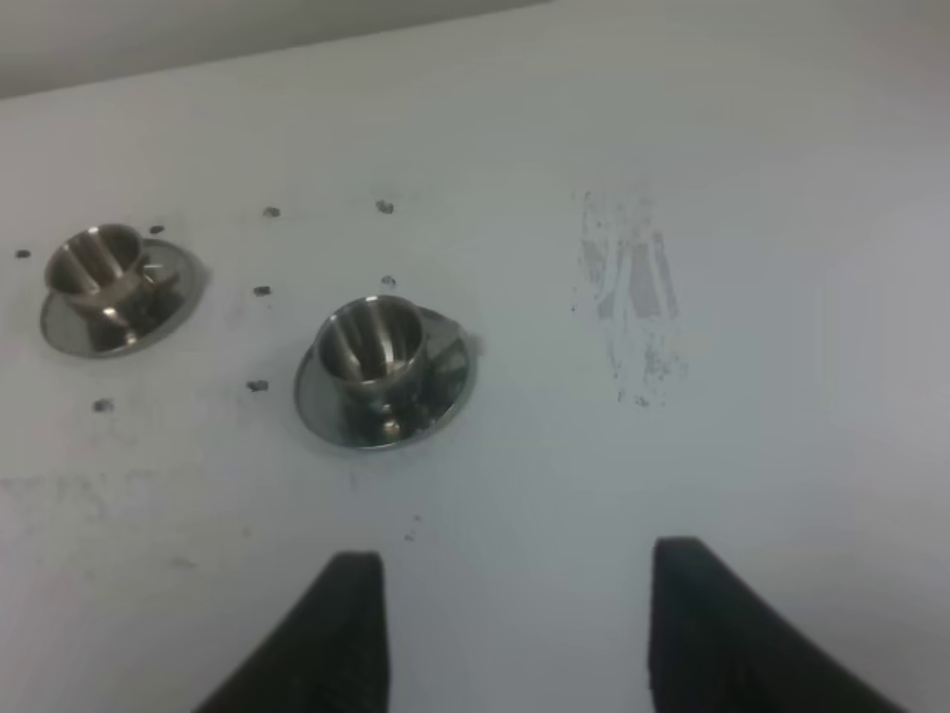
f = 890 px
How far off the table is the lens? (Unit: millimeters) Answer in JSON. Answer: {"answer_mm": 361}
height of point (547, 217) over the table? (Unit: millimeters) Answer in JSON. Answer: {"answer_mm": 0}
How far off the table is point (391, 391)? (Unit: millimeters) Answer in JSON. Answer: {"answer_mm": 26}
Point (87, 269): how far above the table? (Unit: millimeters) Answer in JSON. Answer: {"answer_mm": 32}
